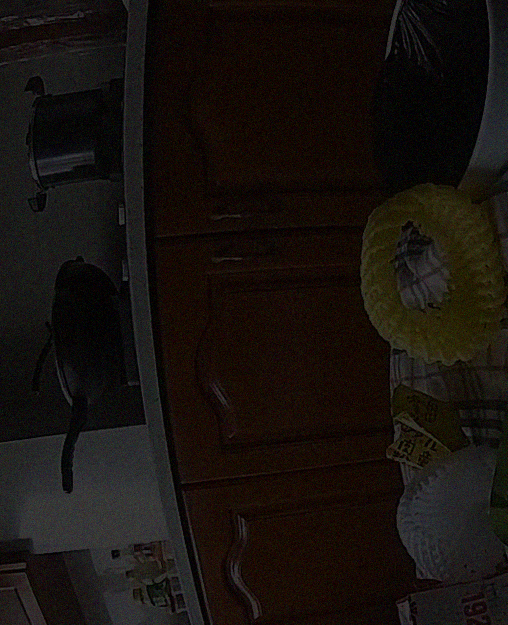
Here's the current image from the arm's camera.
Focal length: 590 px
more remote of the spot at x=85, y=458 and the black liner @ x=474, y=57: spot at x=85, y=458
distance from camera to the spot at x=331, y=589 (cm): 110.3
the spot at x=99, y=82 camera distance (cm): 133.8
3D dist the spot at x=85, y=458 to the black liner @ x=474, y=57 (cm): 116.3
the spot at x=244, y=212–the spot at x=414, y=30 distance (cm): 52.6
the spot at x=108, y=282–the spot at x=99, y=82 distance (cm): 52.1
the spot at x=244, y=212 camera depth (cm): 91.3
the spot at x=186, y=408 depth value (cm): 98.0
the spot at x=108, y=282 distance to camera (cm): 119.7
